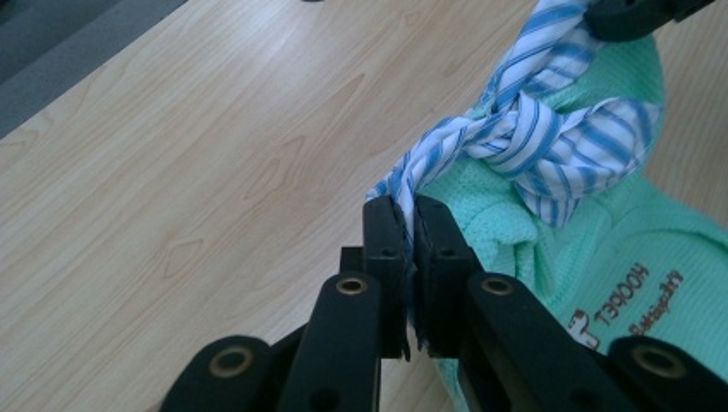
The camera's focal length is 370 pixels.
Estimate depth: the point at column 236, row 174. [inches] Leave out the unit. 10.1
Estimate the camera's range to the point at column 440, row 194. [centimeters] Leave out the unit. 11.0
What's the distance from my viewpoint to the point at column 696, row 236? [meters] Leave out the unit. 0.204
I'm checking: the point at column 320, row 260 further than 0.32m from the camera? no
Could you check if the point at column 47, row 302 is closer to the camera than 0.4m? yes
